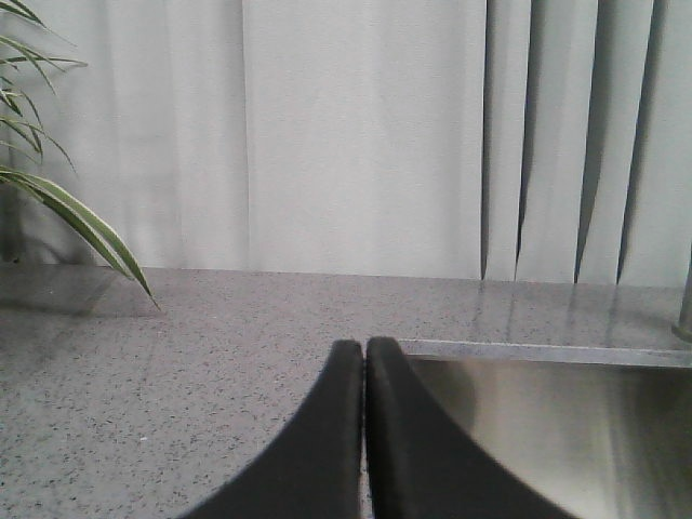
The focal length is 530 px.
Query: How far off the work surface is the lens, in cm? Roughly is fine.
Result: 20 cm
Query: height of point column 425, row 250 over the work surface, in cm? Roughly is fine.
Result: 3 cm
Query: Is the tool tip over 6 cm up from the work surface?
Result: yep
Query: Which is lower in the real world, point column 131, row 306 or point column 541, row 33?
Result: point column 131, row 306
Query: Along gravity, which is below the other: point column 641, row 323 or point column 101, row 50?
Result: point column 641, row 323
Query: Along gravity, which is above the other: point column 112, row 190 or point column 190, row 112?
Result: point column 190, row 112
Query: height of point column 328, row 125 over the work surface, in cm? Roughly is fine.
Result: 17 cm
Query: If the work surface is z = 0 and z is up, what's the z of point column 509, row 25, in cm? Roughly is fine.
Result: 27 cm
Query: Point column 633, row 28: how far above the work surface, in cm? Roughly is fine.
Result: 27 cm
